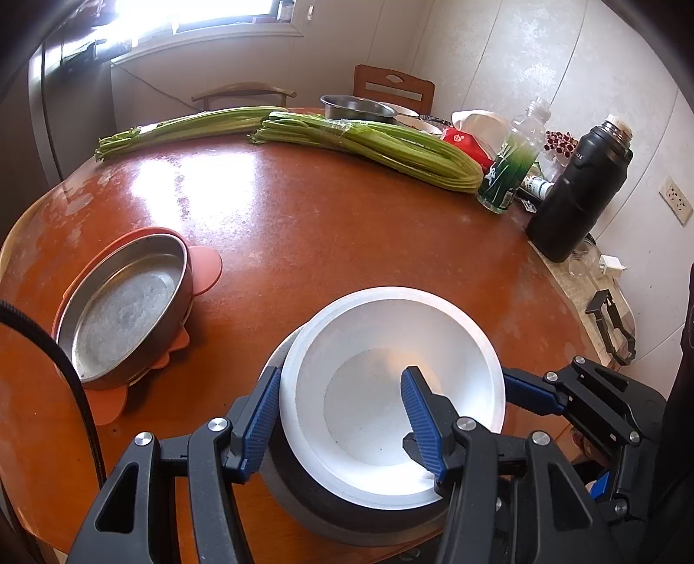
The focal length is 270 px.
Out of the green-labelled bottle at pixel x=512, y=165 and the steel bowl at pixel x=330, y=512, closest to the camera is the steel bowl.
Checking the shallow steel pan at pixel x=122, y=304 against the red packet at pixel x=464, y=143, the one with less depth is the shallow steel pan.
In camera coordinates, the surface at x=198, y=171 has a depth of 0.312 m.
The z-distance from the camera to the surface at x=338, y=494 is 0.088 m.
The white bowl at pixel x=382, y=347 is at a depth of 0.155 m.
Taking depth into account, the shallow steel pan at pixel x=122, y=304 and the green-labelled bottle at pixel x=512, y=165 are 0.527 m apart.
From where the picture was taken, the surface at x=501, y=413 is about 0.106 m away.
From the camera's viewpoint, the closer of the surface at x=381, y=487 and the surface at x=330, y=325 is the surface at x=381, y=487.
